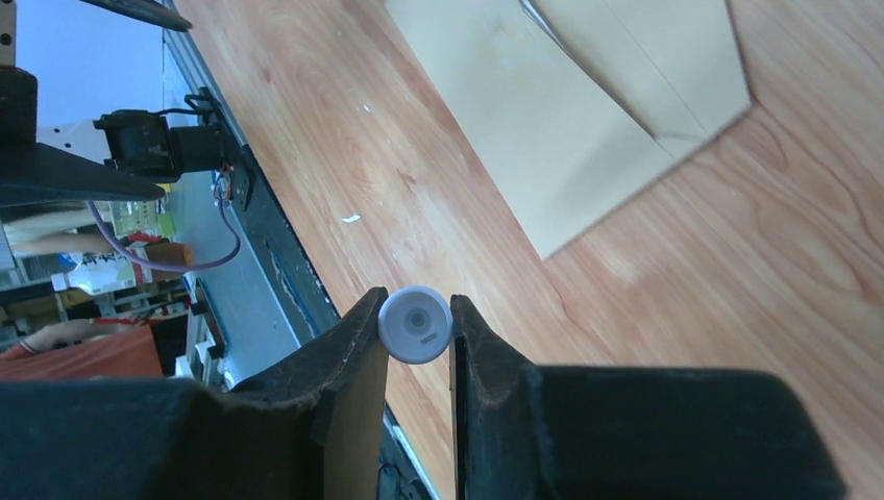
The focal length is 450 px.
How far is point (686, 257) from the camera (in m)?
0.21
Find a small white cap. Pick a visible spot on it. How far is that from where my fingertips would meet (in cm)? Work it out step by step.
Where the fingertips would meet: pixel (419, 301), depth ≈ 14.9 cm
Small white cap: pixel (415, 320), depth ≈ 12.6 cm
Forward = object depth - fingertip depth = 12.6 - 14.9 = -2.3 cm
Right of the fingertips ≈ 0.0 cm
Down from the fingertips ≈ 0.3 cm
Distance = sqrt(forward^2 + right^2 + down^2) = sqrt((-2.3)^2 + 0.0^2 + 0.3^2) = 2.3 cm
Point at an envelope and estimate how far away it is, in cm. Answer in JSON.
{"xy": [587, 99], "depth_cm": 22.5}
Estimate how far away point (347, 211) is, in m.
0.43
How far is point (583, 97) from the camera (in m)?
0.23
